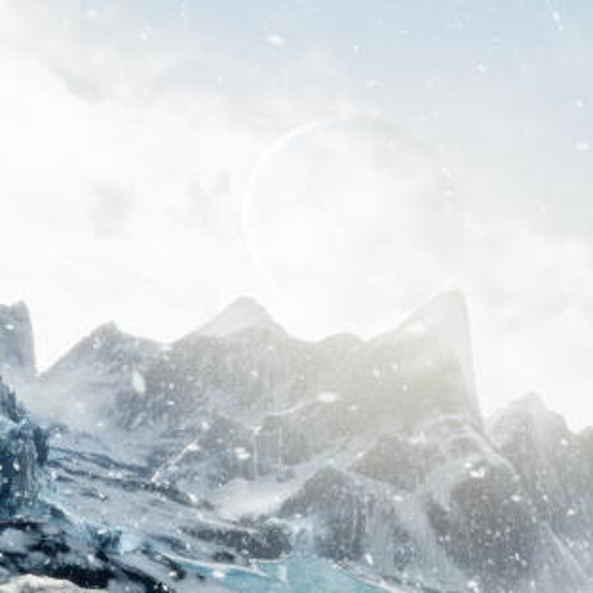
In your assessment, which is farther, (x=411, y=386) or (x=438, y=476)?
(x=411, y=386)

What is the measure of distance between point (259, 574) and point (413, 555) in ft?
70.1

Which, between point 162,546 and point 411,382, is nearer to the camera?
point 162,546

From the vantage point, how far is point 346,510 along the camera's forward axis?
152 ft

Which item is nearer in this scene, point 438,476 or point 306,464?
point 438,476

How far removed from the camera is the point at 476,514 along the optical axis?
50.7m

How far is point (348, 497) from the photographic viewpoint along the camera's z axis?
4720 centimetres

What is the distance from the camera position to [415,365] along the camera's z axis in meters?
75.5

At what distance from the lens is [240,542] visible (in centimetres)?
3294

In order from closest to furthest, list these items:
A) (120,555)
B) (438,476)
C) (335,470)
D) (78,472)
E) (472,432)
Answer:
(120,555) → (78,472) → (335,470) → (438,476) → (472,432)

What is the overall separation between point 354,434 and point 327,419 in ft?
12.9

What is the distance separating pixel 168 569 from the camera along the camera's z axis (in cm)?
2065

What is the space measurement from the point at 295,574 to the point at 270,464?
26807mm

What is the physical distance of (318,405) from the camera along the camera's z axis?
71.9 m

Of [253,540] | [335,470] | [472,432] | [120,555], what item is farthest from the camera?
[472,432]

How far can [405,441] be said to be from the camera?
56090 millimetres

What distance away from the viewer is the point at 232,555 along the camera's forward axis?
98.3ft

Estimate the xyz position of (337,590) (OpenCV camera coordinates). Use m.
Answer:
(2.26, 15.12, 32.99)

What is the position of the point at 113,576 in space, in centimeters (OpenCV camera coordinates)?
(-495, 761, 1767)

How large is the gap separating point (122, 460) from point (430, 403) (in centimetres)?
3635

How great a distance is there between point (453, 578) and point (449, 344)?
3650 centimetres

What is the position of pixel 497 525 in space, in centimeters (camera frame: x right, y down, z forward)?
(1632, 1827, 5007)

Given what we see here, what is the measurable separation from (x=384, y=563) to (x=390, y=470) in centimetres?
1013
